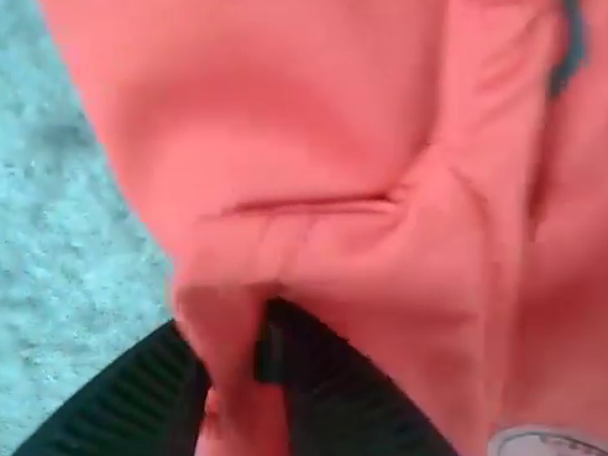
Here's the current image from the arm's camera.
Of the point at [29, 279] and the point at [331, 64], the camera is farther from the point at [29, 279].
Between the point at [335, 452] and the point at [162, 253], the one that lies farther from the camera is the point at [162, 253].
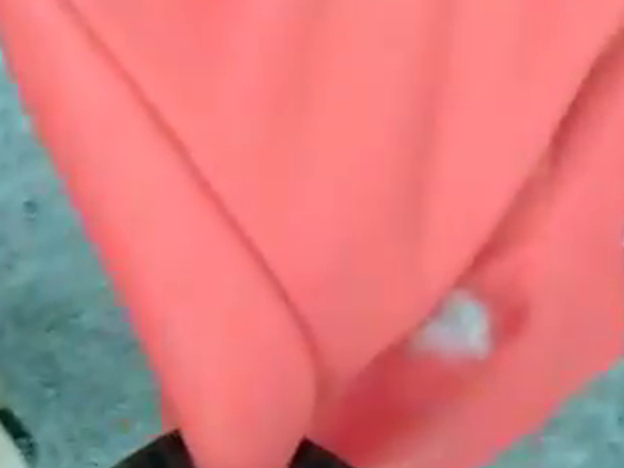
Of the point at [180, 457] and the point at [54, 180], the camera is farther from the point at [54, 180].
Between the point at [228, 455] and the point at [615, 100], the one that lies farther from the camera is the point at [615, 100].
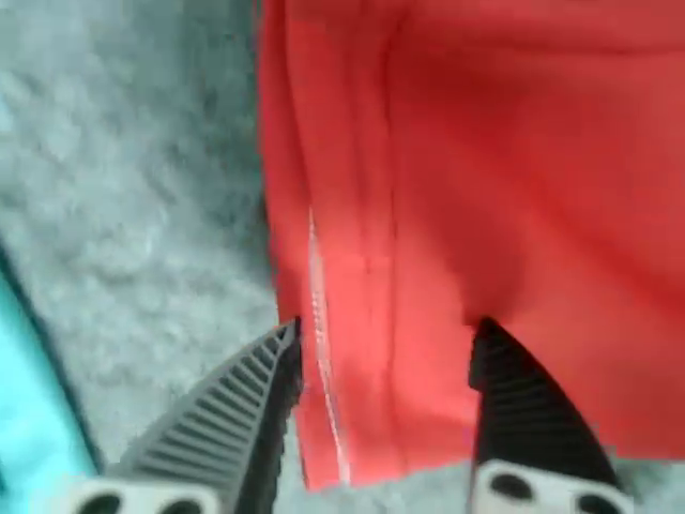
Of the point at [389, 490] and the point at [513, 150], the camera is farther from the point at [389, 490].
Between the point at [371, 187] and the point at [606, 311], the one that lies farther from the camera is the point at [606, 311].
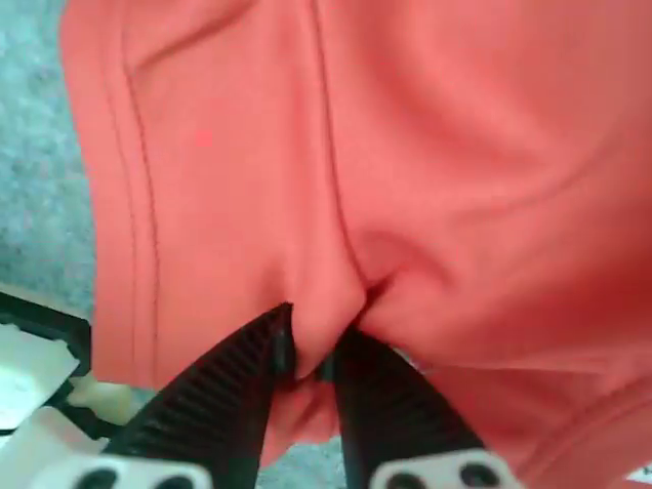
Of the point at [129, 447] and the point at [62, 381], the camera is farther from the point at [62, 381].
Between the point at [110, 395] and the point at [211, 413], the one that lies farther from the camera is the point at [110, 395].
